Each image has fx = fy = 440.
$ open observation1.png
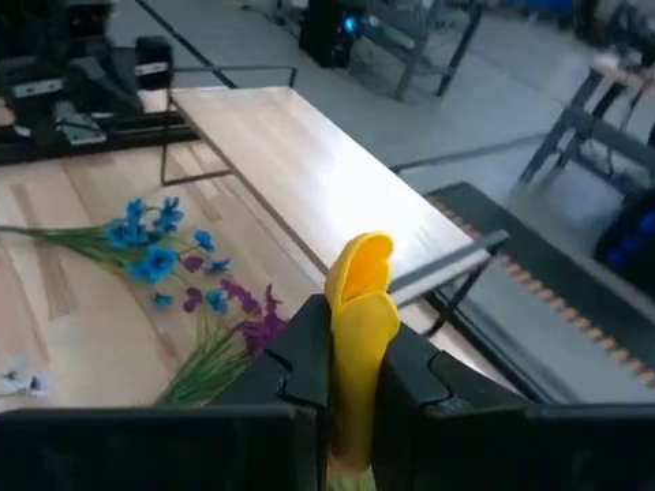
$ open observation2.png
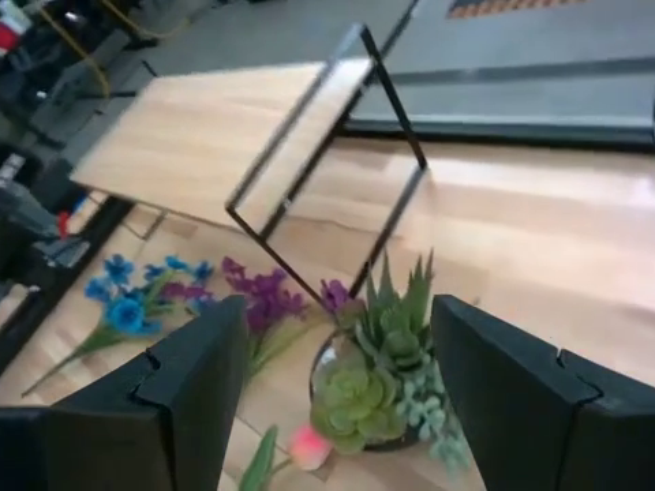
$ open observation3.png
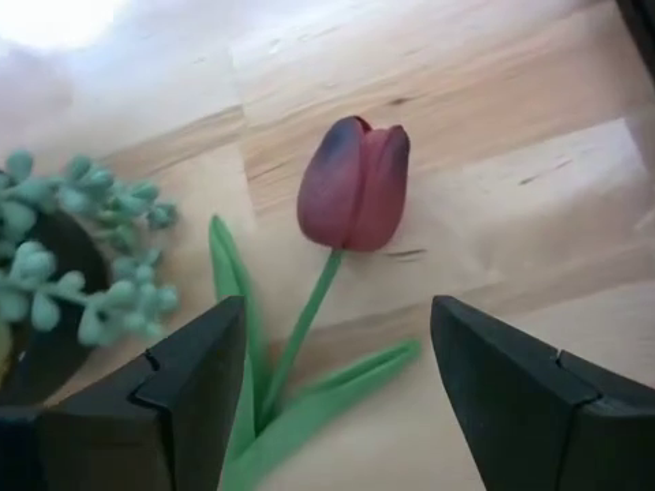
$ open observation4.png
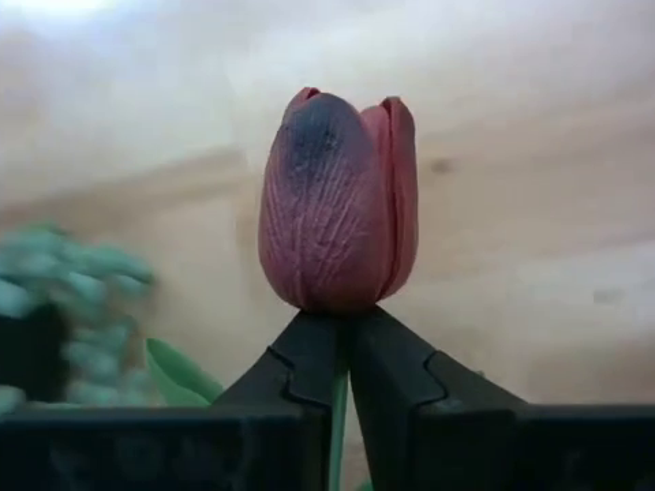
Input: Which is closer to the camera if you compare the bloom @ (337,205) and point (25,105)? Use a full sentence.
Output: Between the bloom @ (337,205) and point (25,105), the lens is nearest to the bloom @ (337,205).
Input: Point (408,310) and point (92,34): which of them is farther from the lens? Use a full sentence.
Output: From the camera's viewpoint, the farther of point (408,310) and point (92,34) is point (92,34).
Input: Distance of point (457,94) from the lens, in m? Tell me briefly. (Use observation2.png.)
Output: Along the camera's viewing axis, point (457,94) is 1.86 metres out.
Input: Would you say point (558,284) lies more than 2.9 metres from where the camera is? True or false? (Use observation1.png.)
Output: false
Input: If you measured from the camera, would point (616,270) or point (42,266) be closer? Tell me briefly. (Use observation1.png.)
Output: Depth-wise, of point (616,270) and point (42,266), the nearer is point (42,266).
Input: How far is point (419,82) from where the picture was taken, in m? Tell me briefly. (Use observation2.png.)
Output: By my estimate, point (419,82) is 2.01 metres from the camera.
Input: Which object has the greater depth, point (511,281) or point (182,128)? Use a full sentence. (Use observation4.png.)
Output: Of the pair point (511,281) and point (182,128), the one farther out is point (182,128).
